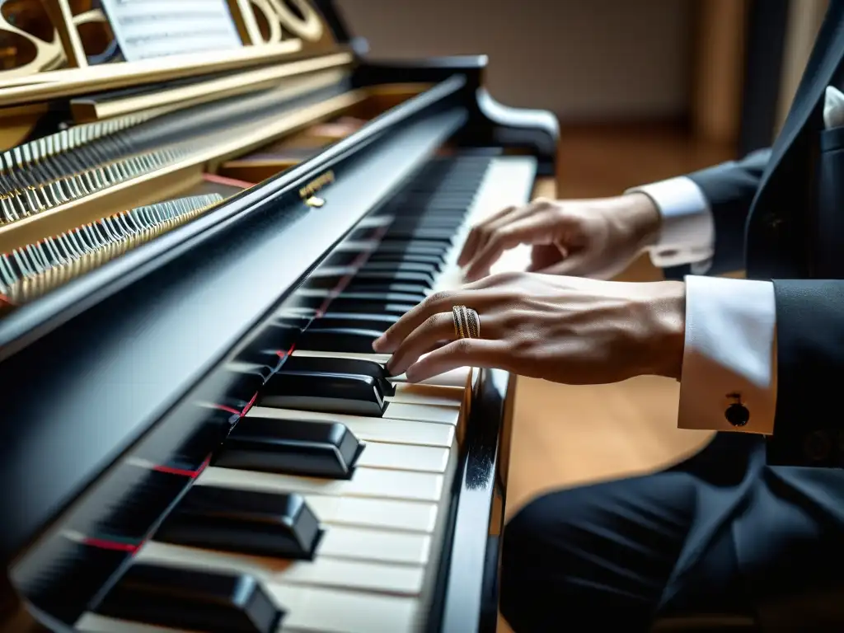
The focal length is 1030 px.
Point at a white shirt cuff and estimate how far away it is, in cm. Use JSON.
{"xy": [729, 354], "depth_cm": 60.8}
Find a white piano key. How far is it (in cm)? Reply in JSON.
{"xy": [293, 569], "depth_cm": 47.7}
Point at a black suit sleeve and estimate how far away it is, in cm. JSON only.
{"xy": [728, 208], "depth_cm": 89.1}
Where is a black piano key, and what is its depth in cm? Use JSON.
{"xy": [242, 522], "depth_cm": 48.5}
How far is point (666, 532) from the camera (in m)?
0.749
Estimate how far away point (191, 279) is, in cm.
53.8
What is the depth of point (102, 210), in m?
0.643
